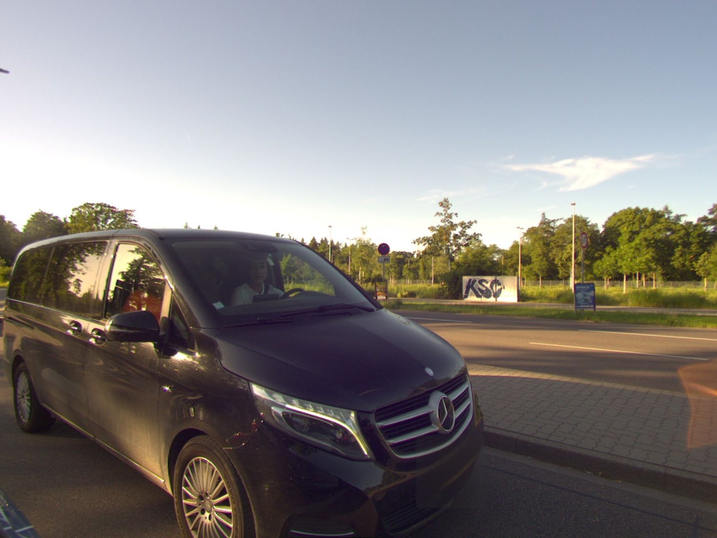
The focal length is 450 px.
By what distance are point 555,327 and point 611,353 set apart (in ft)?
16.2

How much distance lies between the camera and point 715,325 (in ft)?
43.7

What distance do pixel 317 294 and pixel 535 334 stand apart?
9.10 m

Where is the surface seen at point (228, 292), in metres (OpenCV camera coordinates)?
(-1.19, 0.21, 4.02)

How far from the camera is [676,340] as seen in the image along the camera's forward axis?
1000 centimetres

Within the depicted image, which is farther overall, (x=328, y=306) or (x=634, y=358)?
(x=634, y=358)

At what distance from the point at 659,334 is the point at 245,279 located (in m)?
11.4

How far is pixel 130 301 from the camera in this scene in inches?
135

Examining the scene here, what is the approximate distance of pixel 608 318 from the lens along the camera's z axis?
49.8 ft

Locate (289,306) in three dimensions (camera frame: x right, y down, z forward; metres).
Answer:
(-0.48, 0.25, 3.05)

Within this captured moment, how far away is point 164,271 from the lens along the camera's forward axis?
115 inches

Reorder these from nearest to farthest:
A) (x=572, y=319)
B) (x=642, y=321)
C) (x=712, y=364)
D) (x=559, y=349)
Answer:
(x=712, y=364) → (x=559, y=349) → (x=642, y=321) → (x=572, y=319)

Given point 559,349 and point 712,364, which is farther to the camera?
point 559,349

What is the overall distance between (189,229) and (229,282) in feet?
2.18

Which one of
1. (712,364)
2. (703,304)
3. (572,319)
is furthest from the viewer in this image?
(703,304)

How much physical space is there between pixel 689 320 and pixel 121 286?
53.4 ft

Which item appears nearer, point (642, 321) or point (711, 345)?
point (711, 345)

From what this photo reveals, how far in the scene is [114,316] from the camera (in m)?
3.38

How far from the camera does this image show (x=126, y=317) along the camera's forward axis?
11.3ft

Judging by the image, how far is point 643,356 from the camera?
312 inches

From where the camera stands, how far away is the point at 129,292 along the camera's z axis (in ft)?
11.5

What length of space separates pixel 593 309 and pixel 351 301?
47.9 ft

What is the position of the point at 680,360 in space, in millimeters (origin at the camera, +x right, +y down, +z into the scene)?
(5290, 1466, 7562)
